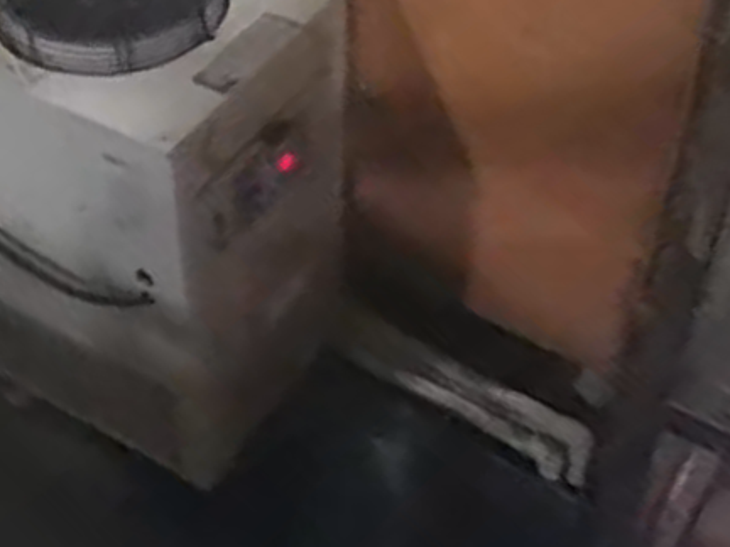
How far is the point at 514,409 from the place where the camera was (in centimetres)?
172.5

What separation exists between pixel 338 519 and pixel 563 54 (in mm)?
738

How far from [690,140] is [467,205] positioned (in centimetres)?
30.7

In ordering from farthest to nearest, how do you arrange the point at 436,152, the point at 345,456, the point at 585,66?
the point at 345,456, the point at 436,152, the point at 585,66

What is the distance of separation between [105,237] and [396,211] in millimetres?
418

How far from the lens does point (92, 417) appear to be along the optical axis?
1.720 meters

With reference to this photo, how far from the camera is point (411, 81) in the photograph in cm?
153.8

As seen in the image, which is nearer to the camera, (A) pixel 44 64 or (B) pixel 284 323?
(A) pixel 44 64

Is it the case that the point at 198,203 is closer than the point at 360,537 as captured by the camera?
Yes

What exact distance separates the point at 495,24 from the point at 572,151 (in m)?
0.201

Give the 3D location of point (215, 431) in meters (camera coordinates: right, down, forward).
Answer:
(-0.201, 0.211, 1.654)

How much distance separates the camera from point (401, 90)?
1546 mm

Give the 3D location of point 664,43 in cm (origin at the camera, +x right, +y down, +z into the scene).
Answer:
(33.1, -25.6, 138.8)

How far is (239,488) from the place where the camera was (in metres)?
1.726

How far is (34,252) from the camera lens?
58.61 inches

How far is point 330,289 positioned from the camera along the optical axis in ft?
5.535

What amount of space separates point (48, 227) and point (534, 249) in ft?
2.089

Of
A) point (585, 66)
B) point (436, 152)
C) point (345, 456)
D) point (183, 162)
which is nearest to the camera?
point (183, 162)

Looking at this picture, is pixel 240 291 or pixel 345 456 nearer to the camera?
pixel 240 291

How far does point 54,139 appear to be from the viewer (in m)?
1.320

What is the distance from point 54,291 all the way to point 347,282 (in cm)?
39.6

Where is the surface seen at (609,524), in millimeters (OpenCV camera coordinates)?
(242, 249, 1266)

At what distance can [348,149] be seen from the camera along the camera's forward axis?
1.583 metres
